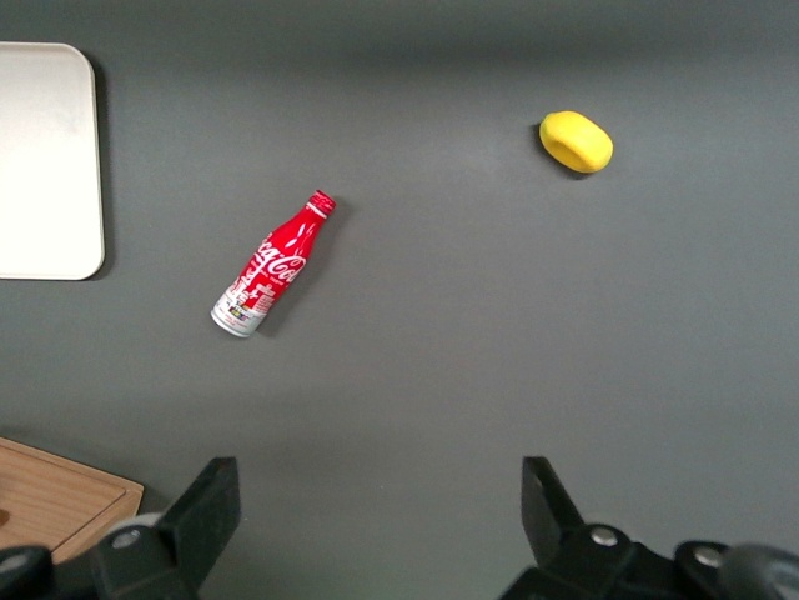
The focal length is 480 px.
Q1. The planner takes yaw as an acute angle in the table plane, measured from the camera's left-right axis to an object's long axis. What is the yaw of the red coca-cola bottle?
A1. Approximately 49 deg

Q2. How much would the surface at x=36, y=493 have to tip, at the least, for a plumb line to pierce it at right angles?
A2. Approximately 61 deg

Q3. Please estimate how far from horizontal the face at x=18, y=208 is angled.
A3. Approximately 2 deg

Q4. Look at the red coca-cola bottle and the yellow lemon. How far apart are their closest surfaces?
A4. Approximately 24.2 cm

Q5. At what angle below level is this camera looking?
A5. Approximately 82 deg

